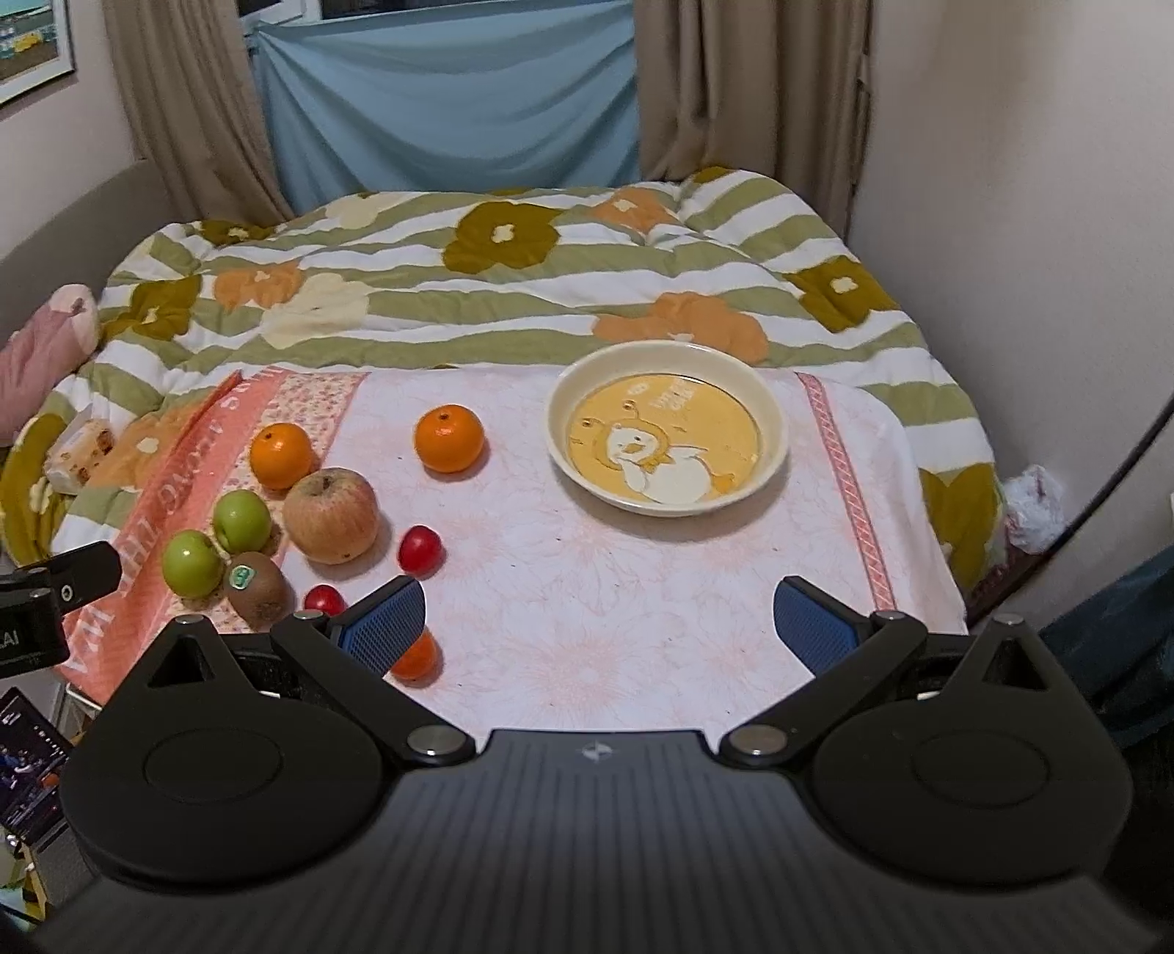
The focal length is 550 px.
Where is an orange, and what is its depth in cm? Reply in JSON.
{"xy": [450, 435], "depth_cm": 42.2}
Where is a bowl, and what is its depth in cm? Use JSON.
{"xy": [662, 428], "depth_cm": 46.7}
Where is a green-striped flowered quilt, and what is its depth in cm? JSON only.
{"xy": [723, 260], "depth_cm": 96.6}
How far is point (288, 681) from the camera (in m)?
0.077
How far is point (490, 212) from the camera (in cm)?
111.5
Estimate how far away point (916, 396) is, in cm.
71.1
